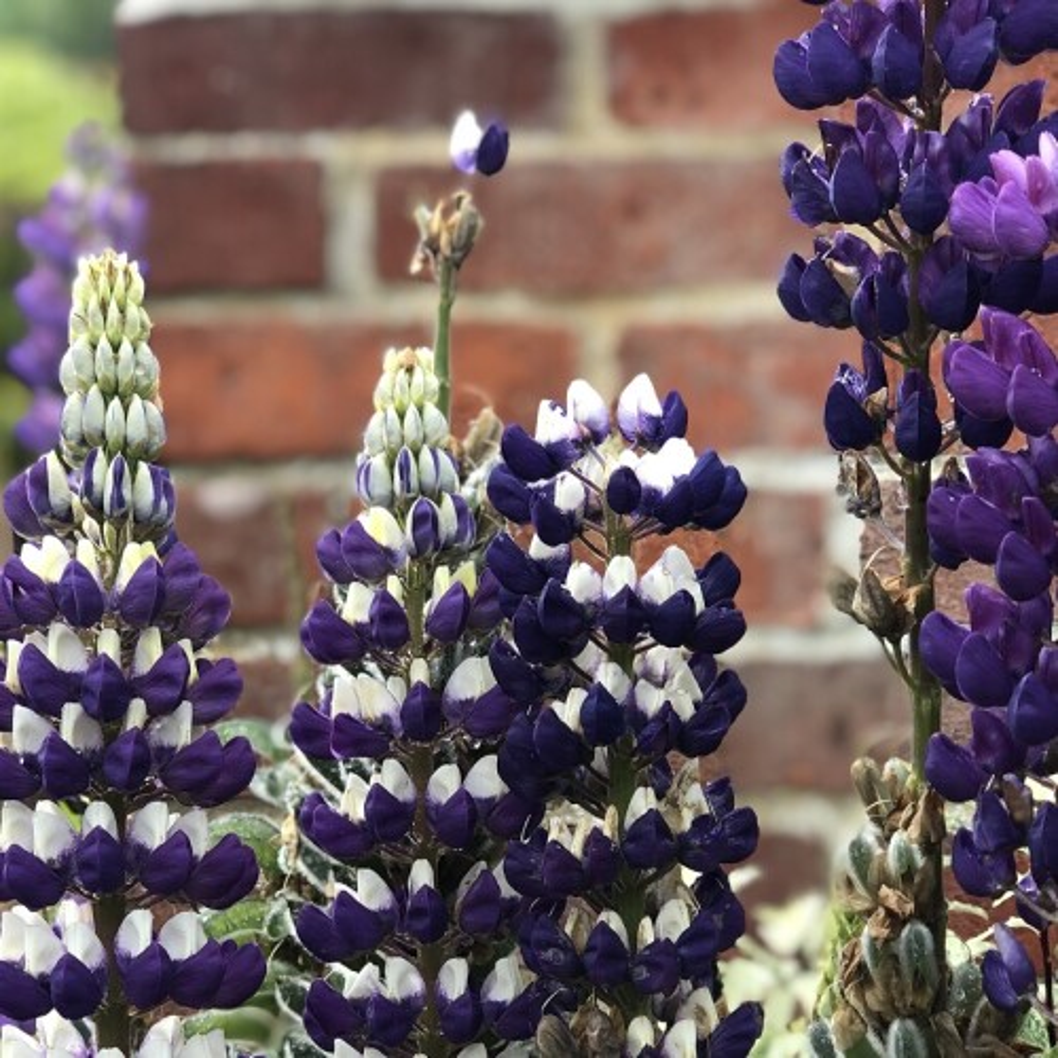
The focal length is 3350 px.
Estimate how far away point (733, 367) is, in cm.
180.7
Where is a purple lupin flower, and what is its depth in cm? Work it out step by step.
Position in the image: (411, 750)
Endpoints: (405, 350), (417, 1048)
Size in the image = √((417 - 405)² + (1048 - 350)²) = 698 px
True size ≈ 19.0 cm
Depth = focal length × true size / size in the image = 3350 × 19.0 / 698 = 91.2 cm
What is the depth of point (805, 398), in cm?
181.9
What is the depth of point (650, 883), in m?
0.912
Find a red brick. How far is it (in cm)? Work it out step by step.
Position in the image: (335, 70)
Endpoints: (123, 75), (559, 62)
Size in the image = √((559 - 123)² + (75 - 62)²) = 436 px
True size ≈ 23.6 cm
Depth = focal length × true size / size in the image = 3350 × 23.6 / 436 = 181.3 cm
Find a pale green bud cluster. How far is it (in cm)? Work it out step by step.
Position in the image: (111, 365)
Endpoints: (106, 250), (113, 455)
Size in the image = √((113 - 106)² + (455 - 250)²) = 205 px
True size ≈ 5.5 cm
Depth = focal length × true size / size in the image = 3350 × 5.5 / 205 = 89.9 cm
